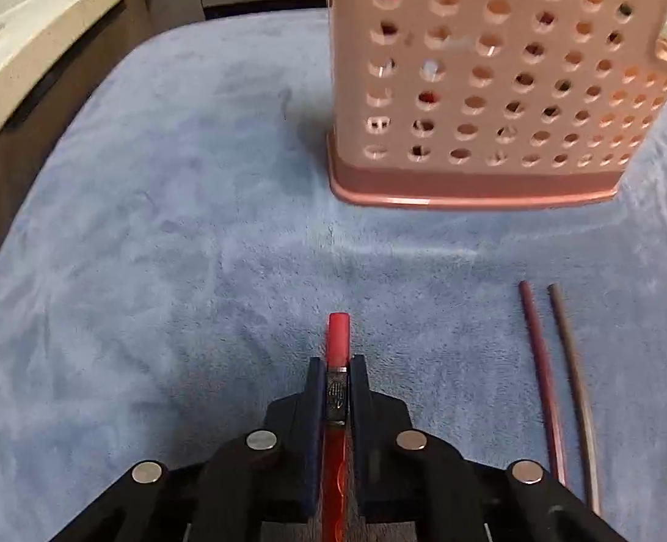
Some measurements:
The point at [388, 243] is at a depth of 17 cm.
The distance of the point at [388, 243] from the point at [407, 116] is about 6 cm.
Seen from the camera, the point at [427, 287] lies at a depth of 16 cm.
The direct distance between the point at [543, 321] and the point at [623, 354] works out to 5 cm.
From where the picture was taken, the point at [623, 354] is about 14 cm away.
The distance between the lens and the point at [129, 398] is 13 cm.
